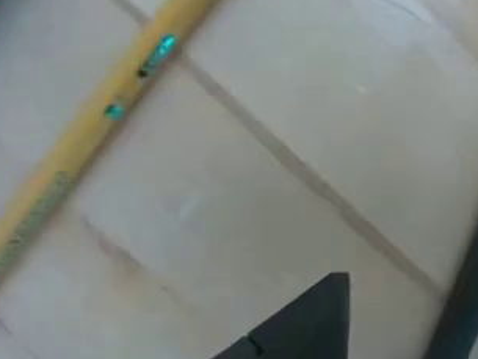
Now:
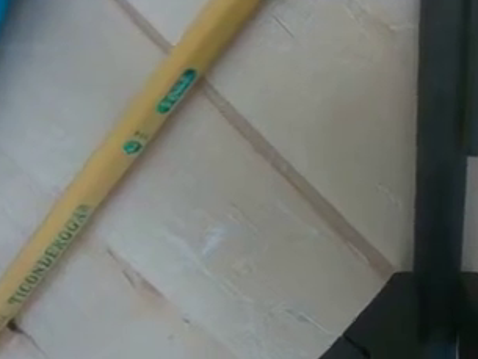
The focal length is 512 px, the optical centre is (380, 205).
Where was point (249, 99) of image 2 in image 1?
[224, 66]
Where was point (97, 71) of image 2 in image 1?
[77, 45]
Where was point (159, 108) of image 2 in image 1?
[139, 73]
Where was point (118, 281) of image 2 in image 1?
[95, 253]
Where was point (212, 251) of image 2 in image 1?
[190, 215]
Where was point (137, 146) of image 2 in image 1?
[117, 110]
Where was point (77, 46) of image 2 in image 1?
[57, 23]
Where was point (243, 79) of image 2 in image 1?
[218, 47]
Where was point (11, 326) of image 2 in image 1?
out of view
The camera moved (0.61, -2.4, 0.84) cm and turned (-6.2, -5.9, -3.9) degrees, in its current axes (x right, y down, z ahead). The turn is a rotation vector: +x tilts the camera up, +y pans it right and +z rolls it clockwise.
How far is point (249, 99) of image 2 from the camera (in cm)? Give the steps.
Match in image 1: (224, 66)
Lens distortion: small
Without the rotation = (224, 66) rotated by (6.2, 5.9, 3.9) degrees = (287, 0)
Parallax in y = 0 - 99 = -99 px
Pixels from centre = 0 - 205 = -205 px
Depth = (focal length × move down - pixels from centre × move ahead) / parallax = (512 × (-2.4) - (-205) × 0.84) / (-99) = (-1228.8 - (-172.2)) / (-99) = -1056.6 / (-99) = 10.7 cm
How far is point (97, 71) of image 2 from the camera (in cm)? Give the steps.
Match in image 1: (77, 45)
Lens distortion: small
Without the rotation = (77, 45) rotated by (6.2, 5.9, 3.9) degrees = (147, -26)
Parallax in y = -26 - 71 = -97 px
Pixels from centre = -26 - 205 = -231 px
Depth = (focal length × move down - pixels from centre × move ahead) / parallax = (512 × (-2.4) - (-231) × 0.84) / (-97) = (-1228.8 - (-194.04)) / (-97) = -1034.76 / (-97) = 10.7 cm
